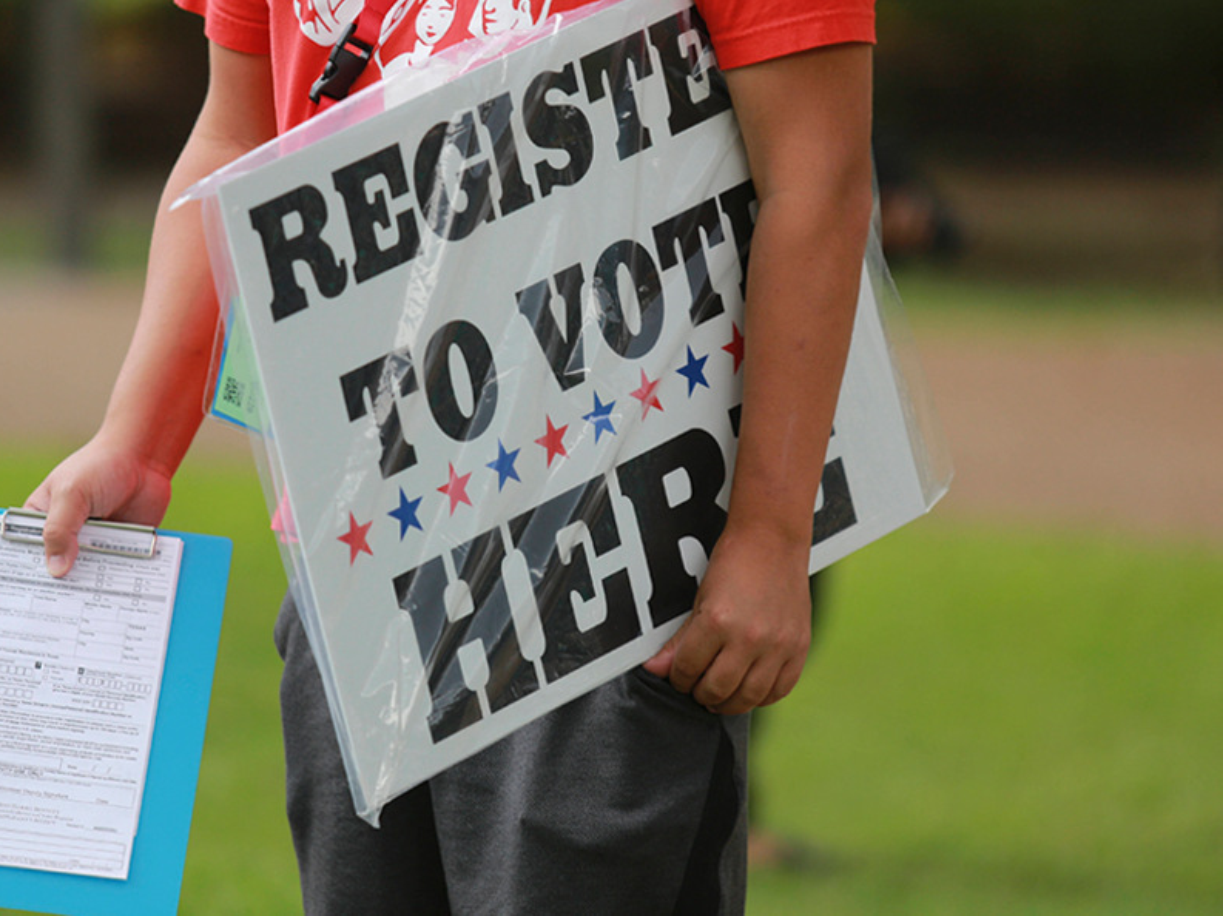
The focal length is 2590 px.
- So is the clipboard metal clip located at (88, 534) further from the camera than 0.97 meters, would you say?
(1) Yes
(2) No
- 1
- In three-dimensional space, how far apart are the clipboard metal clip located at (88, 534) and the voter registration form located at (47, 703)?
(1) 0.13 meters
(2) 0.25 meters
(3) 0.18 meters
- 1
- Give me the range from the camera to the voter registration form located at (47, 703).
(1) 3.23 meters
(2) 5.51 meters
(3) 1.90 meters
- 3
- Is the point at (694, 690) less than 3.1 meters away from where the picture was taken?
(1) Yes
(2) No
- 1
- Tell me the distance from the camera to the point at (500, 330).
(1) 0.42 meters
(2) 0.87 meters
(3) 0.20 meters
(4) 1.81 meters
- 4
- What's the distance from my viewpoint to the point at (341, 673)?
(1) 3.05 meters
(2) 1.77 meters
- 2
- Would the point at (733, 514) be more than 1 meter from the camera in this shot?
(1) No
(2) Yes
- 2
